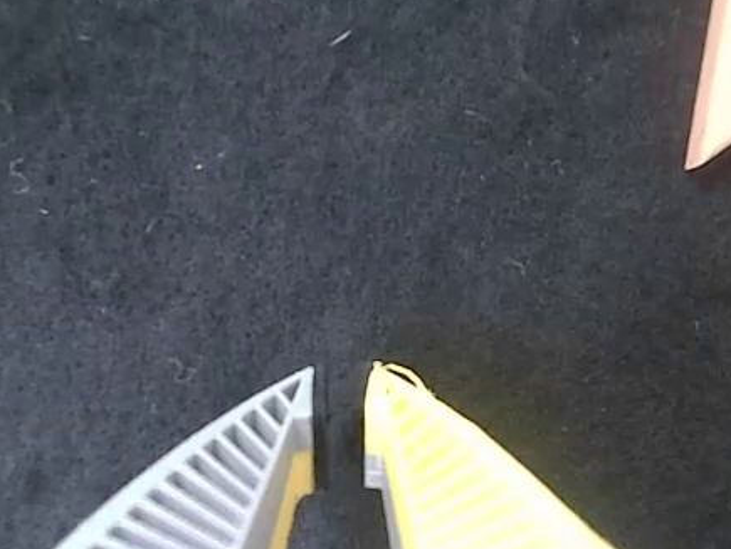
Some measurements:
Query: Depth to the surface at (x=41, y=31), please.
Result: The surface at (x=41, y=31) sits about 13.8 centimetres away.
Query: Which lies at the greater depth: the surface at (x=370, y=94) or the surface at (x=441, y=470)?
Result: I think the surface at (x=370, y=94).
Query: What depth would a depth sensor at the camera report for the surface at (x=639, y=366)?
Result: I'd estimate 13.5 centimetres.
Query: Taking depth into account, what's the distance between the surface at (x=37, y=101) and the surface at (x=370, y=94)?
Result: About 6.0 centimetres.
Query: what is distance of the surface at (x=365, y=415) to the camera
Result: Looks like 12.4 centimetres.
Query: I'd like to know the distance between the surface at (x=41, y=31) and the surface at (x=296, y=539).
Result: About 10.2 centimetres.
